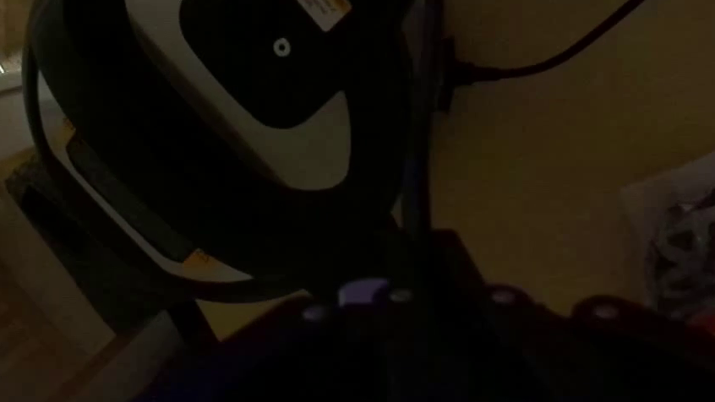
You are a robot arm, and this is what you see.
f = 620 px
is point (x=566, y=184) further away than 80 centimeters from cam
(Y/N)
N
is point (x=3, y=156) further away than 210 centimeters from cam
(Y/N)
N
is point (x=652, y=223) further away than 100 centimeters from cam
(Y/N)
N
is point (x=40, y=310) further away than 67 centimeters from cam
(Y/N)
Y
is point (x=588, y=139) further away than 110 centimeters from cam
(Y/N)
N
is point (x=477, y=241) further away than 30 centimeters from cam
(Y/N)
Y
